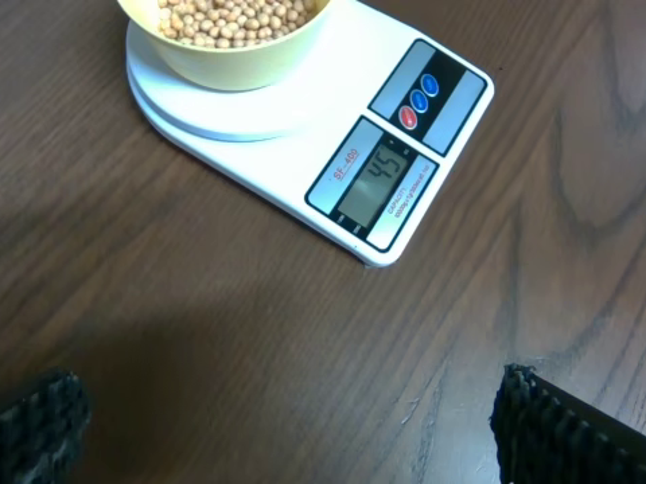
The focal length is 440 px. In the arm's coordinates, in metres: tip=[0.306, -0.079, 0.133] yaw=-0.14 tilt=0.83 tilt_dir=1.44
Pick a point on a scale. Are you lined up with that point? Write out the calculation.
Scale: pixel (341, 140)
Where the gripper would land if it went straight down: (293, 407)
Offset right in the picture ~ 0.027 m
Offset up in the picture ~ 0.146 m
Picture right, in the arm's axes = (cos(yaw), sin(yaw)) = (cos(-0.14), sin(-0.14)) = (0.990, -0.140)
Picture up, in the arm's axes = (-sin(yaw), cos(yaw)) = (0.140, 0.990)
Move = offset right * picture right + offset up * picture up = 0.027 * (0.990, -0.140) + 0.146 * (0.140, 0.990) = (0.047, 0.141) m
Goal = tip + move = (0.306, -0.079) + (0.047, 0.141) = (0.353, 0.062) m
Distance to move = sqrt(0.047**2 + 0.141**2) = 0.149 m
Lined up (within 0.02 m)? 0.149 >= 0.02, so no
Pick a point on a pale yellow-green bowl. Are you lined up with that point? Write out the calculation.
Pale yellow-green bowl: pixel (245, 67)
Where the gripper would land if it went straight down: (293, 407)
Offset right in the picture ~ -0.025 m
Offset up in the picture ~ 0.156 m
Picture right, in the arm's axes = (cos(yaw), sin(yaw)) = (cos(-0.14), sin(-0.14)) = (0.990, -0.140)
Picture up, in the arm's axes = (-sin(yaw), cos(yaw)) = (0.140, 0.990)
Move = offset right * picture right + offset up * picture up = -0.025 * (0.990, -0.140) + 0.156 * (0.140, 0.990) = (-0.003, 0.158) m
Goal = tip + move = (0.306, -0.079) + (-0.003, 0.158) = (0.303, 0.079) m
Distance to move = sqrt((-0.003)**2 + 0.158**2) = 0.158 m
Lined up (within 0.02 m)? 0.158 >= 0.02, so no
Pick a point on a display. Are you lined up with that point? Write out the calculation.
Display: pixel (386, 166)
Where the gripper would land if it went straight down: (293, 407)
Offset right in the picture ~ 0.053 m
Offset up in the picture ~ 0.132 m
Picture right, in the arm's axes = (cos(yaw), sin(yaw)) = (cos(-0.14), sin(-0.14)) = (0.990, -0.140)
Picture up, in the arm's axes = (-sin(yaw), cos(yaw)) = (0.140, 0.990)
Move = offset right * picture right + offset up * picture up = 0.053 * (0.990, -0.140) + 0.132 * (0.140, 0.990) = (0.071, 0.123) m
Goal = tip + move = (0.306, -0.079) + (0.071, 0.123) = (0.377, 0.044) m
Distance to move = sqrt(0.071**2 + 0.123**2) = 0.142 m
Lined up (within 0.02 m)? 0.142 >= 0.02, so no
